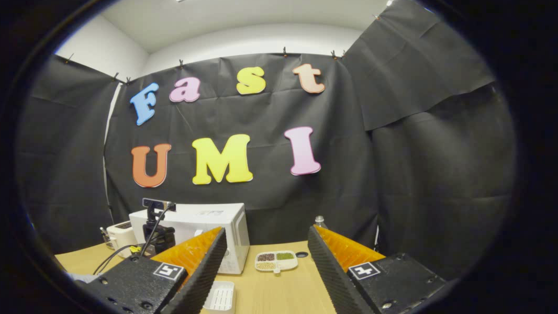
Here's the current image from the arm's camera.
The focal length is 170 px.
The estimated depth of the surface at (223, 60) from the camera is 39 in.
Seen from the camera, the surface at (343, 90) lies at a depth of 39 in.
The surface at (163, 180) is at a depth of 32 in.
